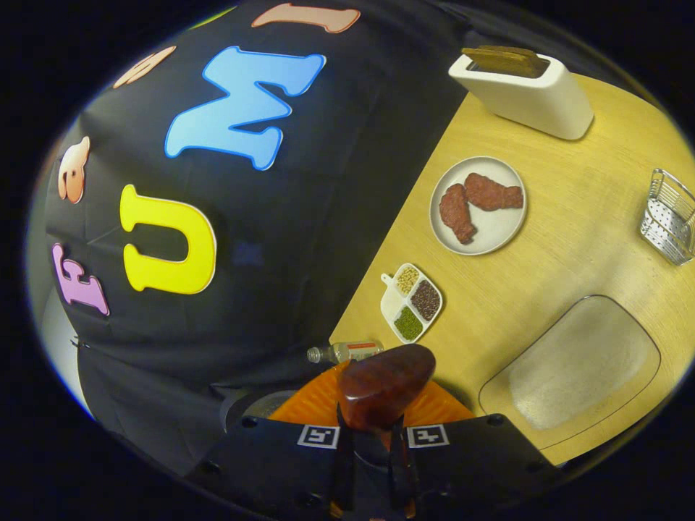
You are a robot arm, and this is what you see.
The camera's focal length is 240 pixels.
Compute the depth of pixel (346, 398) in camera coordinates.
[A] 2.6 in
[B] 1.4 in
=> A
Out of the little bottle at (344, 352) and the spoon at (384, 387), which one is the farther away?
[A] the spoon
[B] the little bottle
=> B
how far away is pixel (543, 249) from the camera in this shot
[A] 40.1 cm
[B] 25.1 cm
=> B
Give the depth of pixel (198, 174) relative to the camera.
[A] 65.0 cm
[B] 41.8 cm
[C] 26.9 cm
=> B
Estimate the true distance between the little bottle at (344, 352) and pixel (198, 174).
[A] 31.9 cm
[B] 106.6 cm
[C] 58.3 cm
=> C
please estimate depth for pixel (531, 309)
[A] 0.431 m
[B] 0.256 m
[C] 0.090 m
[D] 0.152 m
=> B
